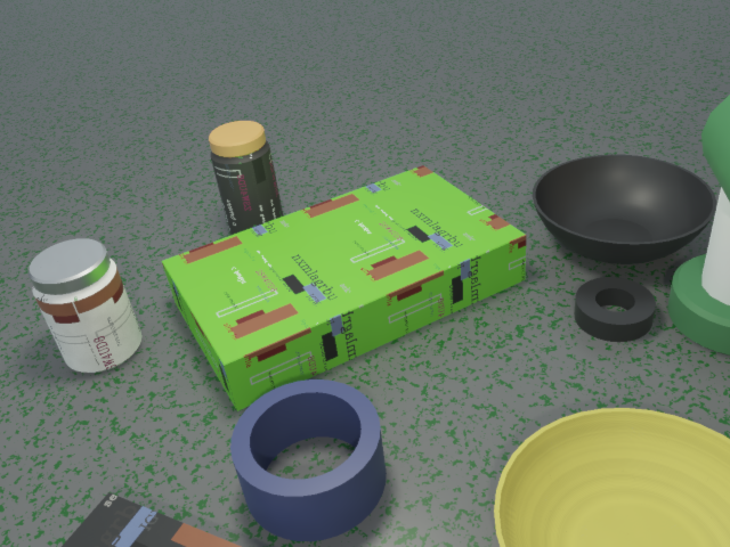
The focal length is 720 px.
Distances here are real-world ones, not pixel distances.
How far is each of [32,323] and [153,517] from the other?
31.5cm

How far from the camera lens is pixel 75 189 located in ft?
3.01

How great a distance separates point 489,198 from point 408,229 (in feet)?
0.55

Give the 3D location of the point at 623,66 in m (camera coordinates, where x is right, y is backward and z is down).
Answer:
(0.378, -1.056, -0.303)

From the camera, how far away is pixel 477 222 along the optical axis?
2.189ft

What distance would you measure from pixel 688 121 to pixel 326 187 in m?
0.46

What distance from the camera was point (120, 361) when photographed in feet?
2.06

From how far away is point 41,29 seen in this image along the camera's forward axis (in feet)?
5.03

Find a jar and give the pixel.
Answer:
[84, 304]

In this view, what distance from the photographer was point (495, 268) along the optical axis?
0.65m

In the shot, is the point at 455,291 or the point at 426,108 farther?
the point at 426,108

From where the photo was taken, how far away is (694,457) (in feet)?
1.54

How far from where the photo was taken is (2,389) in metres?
0.63

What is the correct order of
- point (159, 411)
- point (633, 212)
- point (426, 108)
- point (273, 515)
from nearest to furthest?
point (273, 515) → point (159, 411) → point (633, 212) → point (426, 108)

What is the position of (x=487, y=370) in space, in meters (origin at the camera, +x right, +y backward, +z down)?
(0.099, -0.585, 0.079)

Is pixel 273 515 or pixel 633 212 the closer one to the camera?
pixel 273 515

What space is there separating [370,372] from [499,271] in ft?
0.50

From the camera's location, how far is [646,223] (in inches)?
28.34

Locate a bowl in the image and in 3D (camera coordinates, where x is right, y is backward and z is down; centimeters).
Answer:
(623, 206), at (26.5, -74.1, -6.8)
